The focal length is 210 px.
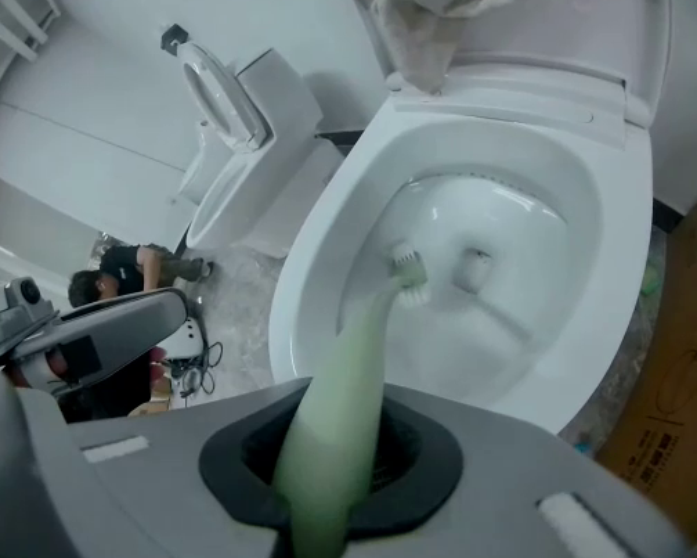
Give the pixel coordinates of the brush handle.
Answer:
[335, 446]

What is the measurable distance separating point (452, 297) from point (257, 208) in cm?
69.1

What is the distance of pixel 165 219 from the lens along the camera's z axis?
169.6cm

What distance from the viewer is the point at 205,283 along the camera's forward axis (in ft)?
4.41

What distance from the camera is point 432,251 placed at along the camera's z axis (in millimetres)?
391

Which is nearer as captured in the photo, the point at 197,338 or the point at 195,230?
the point at 195,230

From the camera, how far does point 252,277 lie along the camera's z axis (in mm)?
1049

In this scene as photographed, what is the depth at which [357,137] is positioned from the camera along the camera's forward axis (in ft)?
2.98

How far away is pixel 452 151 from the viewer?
260 mm

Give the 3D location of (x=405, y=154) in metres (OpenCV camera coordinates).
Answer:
(0.085, -0.179, 0.271)

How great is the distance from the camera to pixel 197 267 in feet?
4.24

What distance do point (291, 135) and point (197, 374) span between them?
1295 mm

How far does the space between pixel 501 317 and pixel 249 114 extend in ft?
2.77

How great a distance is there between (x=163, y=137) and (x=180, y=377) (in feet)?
6.95

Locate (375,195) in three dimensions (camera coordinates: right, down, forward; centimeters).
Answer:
(3.9, -11.8, 28.6)

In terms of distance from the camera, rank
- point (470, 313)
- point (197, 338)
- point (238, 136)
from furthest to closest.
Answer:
point (197, 338) > point (238, 136) > point (470, 313)

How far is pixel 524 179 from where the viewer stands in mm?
222

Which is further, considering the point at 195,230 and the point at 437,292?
the point at 195,230
